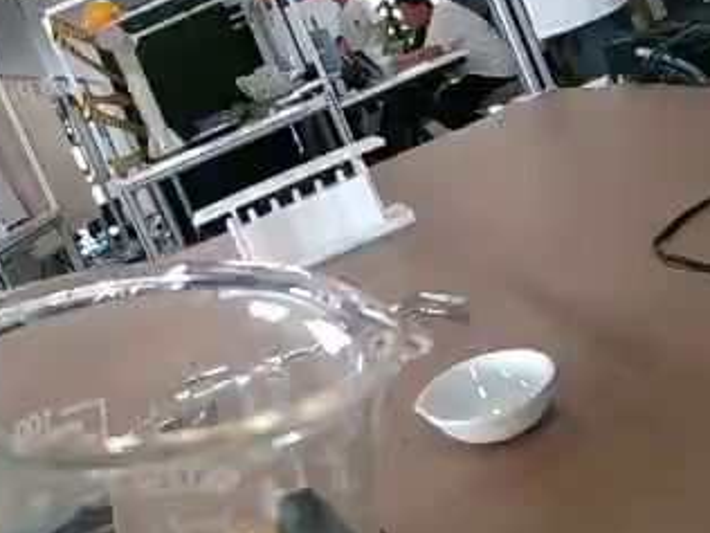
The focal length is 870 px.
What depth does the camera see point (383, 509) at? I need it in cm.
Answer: I'd say 41.4 centimetres.
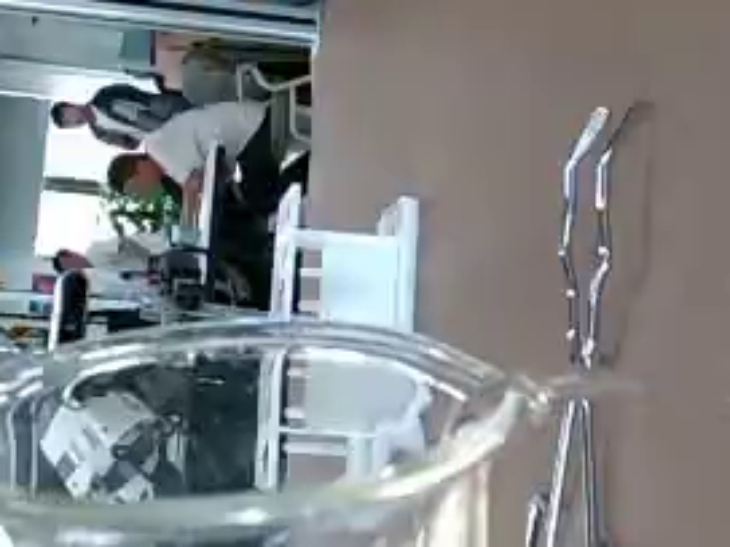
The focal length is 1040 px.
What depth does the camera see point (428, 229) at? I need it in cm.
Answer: I'd say 75.1 centimetres.
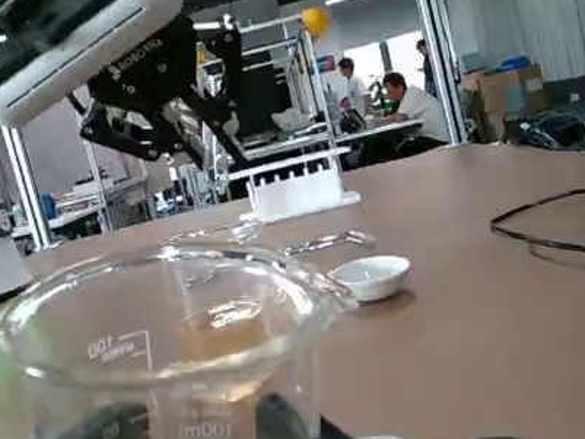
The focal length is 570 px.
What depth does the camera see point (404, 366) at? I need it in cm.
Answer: I'd say 35.4 centimetres.
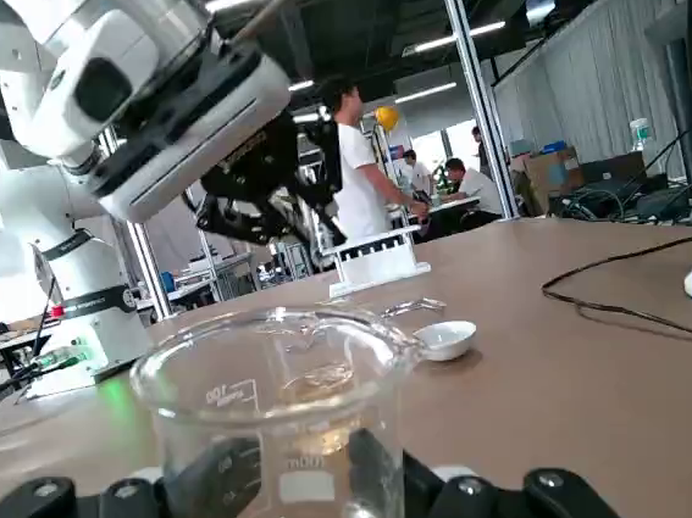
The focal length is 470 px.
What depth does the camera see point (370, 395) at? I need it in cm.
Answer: I'd say 9.7 centimetres.
